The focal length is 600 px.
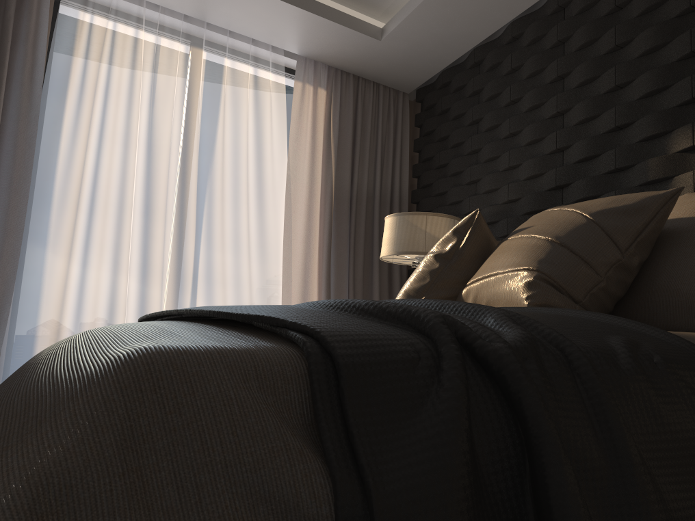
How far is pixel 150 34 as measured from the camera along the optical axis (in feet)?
12.4

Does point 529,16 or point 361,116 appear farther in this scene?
point 361,116

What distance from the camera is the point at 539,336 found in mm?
686

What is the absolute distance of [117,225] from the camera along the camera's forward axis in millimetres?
3546

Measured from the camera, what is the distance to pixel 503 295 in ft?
5.19

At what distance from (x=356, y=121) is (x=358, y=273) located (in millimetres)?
1133

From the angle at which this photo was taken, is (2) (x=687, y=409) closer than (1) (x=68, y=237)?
Yes

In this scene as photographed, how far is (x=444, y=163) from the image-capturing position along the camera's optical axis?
4.09 meters

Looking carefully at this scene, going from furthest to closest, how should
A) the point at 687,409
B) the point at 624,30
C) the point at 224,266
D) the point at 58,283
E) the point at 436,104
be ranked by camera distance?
the point at 436,104, the point at 224,266, the point at 58,283, the point at 624,30, the point at 687,409

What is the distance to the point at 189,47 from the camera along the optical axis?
3.85 m

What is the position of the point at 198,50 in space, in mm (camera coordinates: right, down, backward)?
(-919, -1307, -3849)

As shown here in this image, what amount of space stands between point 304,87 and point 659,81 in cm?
245

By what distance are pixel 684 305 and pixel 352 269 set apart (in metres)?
2.92

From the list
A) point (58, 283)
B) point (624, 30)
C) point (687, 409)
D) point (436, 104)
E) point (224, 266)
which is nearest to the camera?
point (687, 409)

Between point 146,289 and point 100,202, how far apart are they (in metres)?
0.54

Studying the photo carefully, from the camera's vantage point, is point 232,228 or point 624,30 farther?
point 232,228

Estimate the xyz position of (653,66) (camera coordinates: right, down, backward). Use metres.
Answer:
(1.35, -0.86, -2.52)

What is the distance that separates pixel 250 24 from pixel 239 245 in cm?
139

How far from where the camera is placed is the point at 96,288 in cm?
347

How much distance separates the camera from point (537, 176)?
3.19 meters

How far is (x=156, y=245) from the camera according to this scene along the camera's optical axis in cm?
361

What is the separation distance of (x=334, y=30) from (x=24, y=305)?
2.37 metres

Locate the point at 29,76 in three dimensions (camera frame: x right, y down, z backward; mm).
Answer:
(-1653, -967, -3346)
